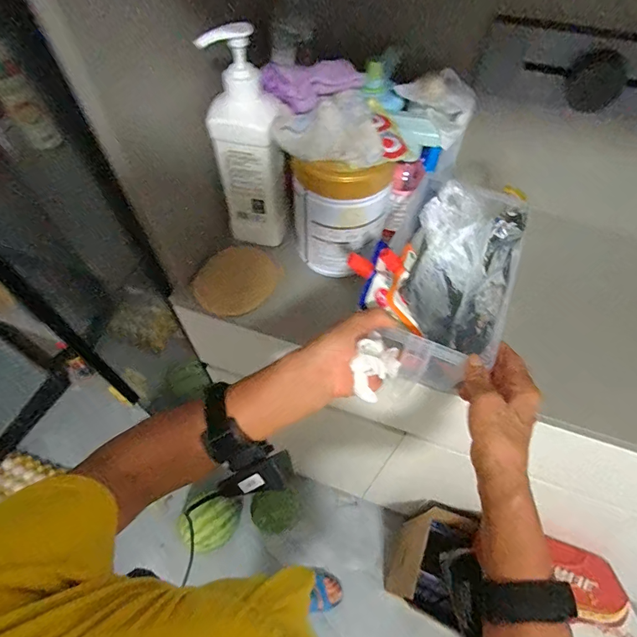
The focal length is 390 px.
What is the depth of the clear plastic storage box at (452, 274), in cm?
48.7
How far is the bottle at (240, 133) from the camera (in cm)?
51.5
